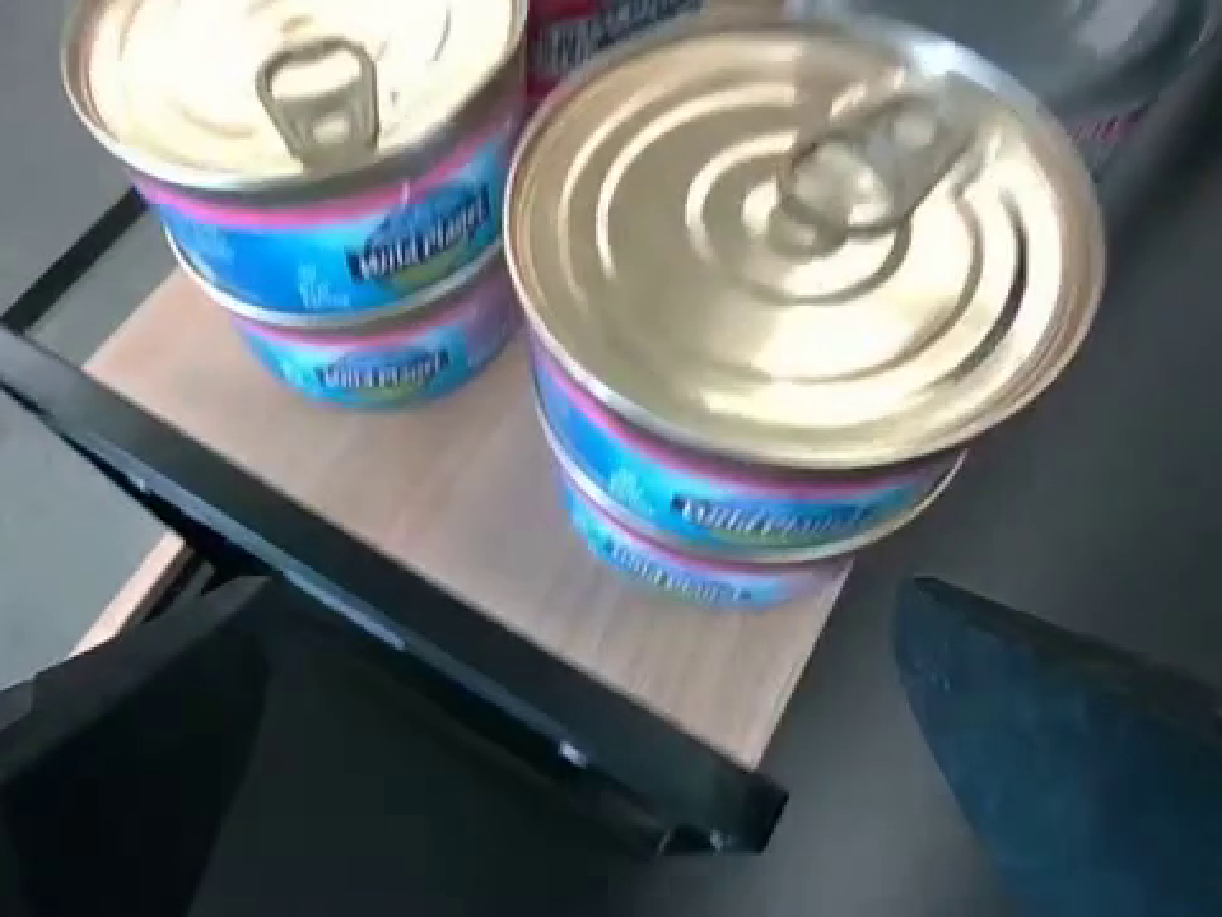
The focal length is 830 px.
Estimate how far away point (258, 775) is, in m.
0.320
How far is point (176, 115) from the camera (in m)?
0.143
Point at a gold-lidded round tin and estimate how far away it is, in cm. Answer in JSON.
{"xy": [808, 240], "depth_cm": 12.7}
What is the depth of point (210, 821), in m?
0.088
